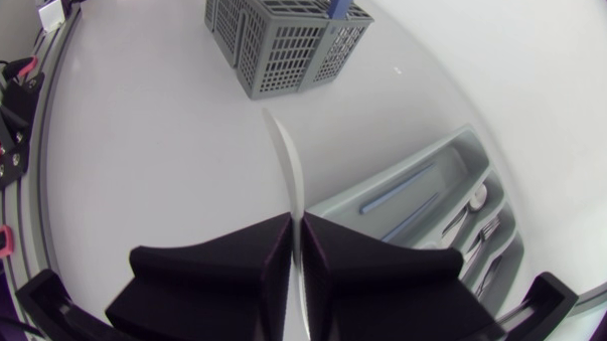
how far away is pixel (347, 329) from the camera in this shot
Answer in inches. Close to 1.3 in.
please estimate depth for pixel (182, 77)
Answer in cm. About 24.6 cm.
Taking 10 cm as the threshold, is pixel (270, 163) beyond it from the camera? Yes.
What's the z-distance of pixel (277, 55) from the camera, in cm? That's 21.2 cm.
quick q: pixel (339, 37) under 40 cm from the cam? Yes.
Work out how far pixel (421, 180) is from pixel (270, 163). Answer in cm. It comes to 21.6 cm.
